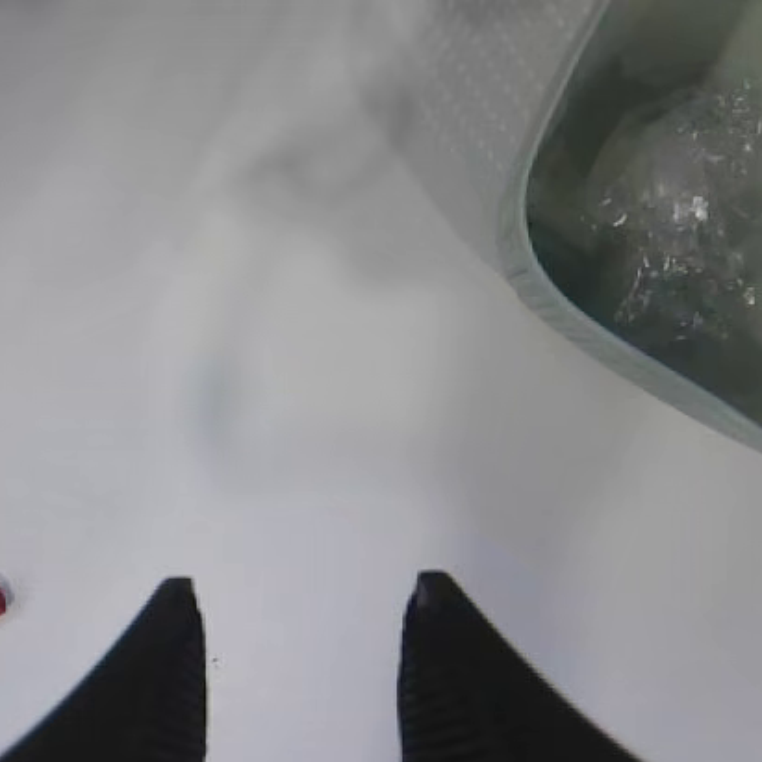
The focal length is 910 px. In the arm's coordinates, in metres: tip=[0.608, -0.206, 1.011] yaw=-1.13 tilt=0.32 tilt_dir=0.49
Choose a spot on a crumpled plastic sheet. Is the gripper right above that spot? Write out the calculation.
Crumpled plastic sheet: pixel (672, 193)
Spot straight below the gripper: (296, 418)
Offset right in the image ≈ 0.122 m
Offset up in the image ≈ 0.076 m
Image right, in the arm's axes = (cos(yaw), sin(yaw)) = (cos(-1.13), sin(-1.13)) = (0.427, -0.904)
Image up, in the arm's axes = (-sin(yaw), cos(yaw)) = (0.904, 0.427)
Move = offset right × image right + offset up × image up = 0.122 × (0.427, -0.904) + 0.076 × (0.904, 0.427) = (0.121, -0.078) m
Target = tip + move = (0.608, -0.206) + (0.121, -0.078) = (0.729, -0.284) m
Distance to move = √(0.121² + (-0.078)²) = 0.144 m
Lined up (within 0.02 m)? 0.144 ≥ 0.02, so no
